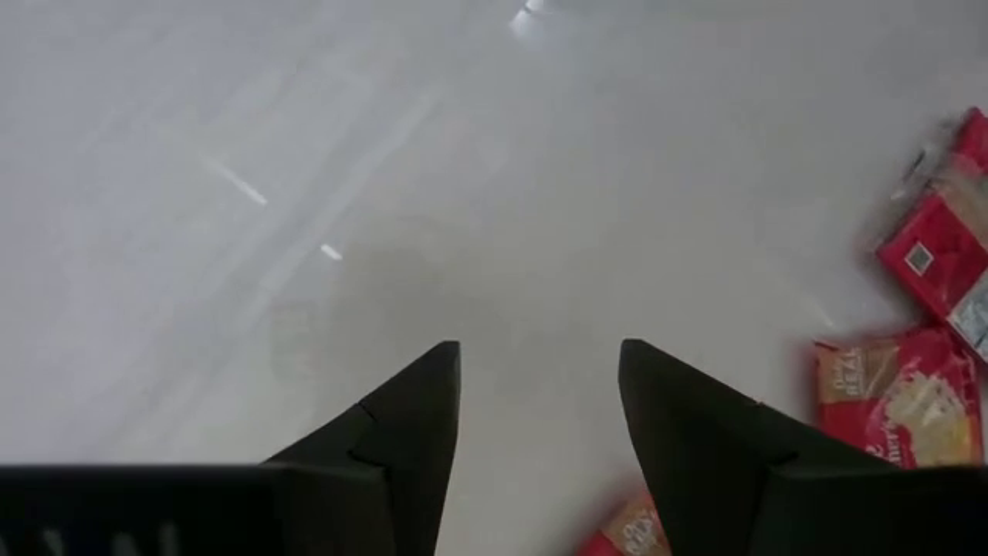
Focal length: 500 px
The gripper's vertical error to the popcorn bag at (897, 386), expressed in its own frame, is 3.0 inches down.
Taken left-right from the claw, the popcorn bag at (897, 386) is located 7.4 inches to the right.
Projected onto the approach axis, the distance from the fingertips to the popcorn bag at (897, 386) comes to 4.6 inches.
